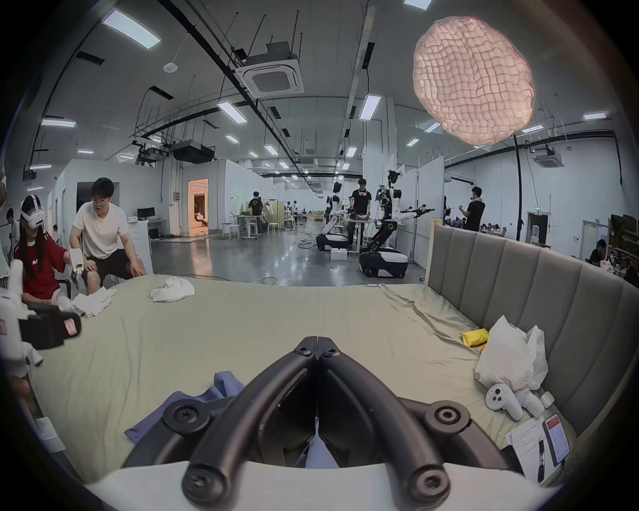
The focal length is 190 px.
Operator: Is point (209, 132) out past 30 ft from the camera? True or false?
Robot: false
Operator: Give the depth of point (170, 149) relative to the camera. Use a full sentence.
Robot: From where the picture was taken, point (170, 149) is about 15.2 ft away.
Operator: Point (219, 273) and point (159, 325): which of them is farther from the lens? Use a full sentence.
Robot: Of point (219, 273) and point (159, 325), the one farther from the camera is point (219, 273).
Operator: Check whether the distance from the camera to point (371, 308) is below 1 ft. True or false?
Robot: false
